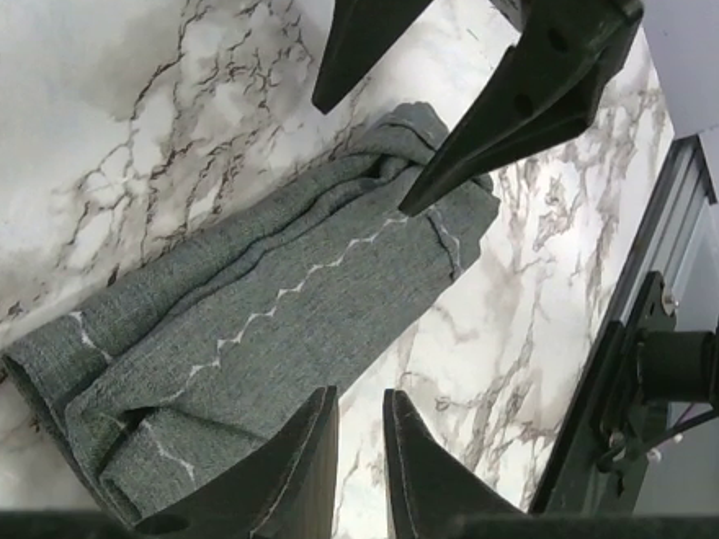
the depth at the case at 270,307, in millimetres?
Looks like 258 millimetres.
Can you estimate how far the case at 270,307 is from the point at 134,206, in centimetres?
6.3 centimetres or so.
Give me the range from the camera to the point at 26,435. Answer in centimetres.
Close to 20.5 centimetres.
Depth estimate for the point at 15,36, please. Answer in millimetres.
I'd estimate 216 millimetres.
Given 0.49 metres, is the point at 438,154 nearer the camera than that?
Yep
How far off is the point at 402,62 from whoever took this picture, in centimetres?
36.0 centimetres.
